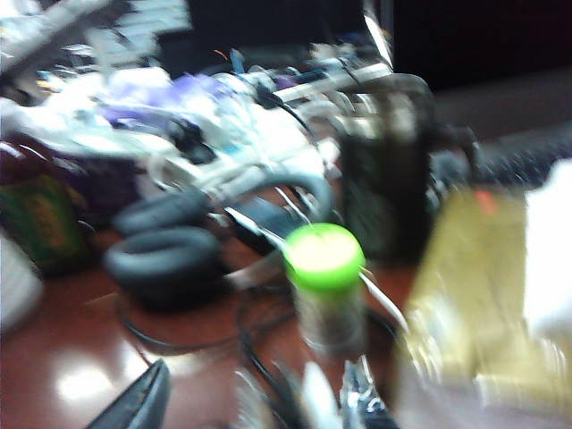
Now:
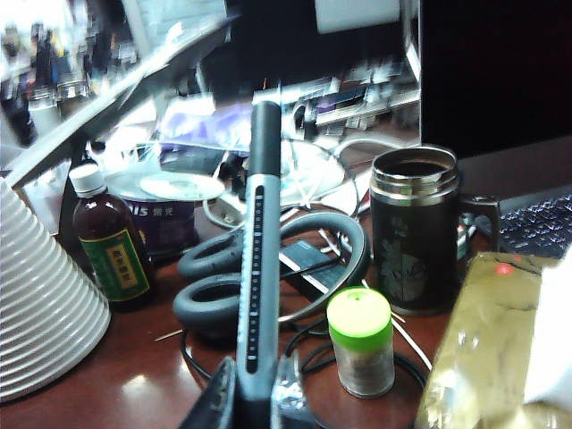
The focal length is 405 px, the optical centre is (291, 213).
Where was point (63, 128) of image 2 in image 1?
out of view
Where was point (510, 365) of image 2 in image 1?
[503, 282]
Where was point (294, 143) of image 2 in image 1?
[252, 106]
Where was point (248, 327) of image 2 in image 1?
moved
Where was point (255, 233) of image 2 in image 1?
moved
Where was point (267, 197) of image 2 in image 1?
moved
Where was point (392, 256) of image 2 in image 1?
[358, 198]
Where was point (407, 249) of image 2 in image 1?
[376, 186]
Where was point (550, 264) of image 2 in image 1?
[533, 189]
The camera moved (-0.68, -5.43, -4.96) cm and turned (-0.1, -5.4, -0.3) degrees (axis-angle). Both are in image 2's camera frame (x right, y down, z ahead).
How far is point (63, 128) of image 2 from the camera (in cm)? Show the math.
In image 1: out of view, so can't triangulate
Depth by eye: about 52.8 cm
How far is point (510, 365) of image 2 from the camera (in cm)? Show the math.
In image 1: (503, 282)
Lens distortion: small
With the camera's turn undone = (503, 282) rotated by (0.1, 5.4, 0.3) degrees = (554, 286)
Disparity in y = 286 - 365 = -79 px
Pixels from centre = 286 - 213 = 73 px
Depth = (focal length * move down - pixels from centre * move ahead) / disparity = (405 * (-5.43) - 73 * (-4.96)) / (-79) = (-2199.15 - (-362.08)) / (-79) = -1837.07 / (-79) = 23.3 cm
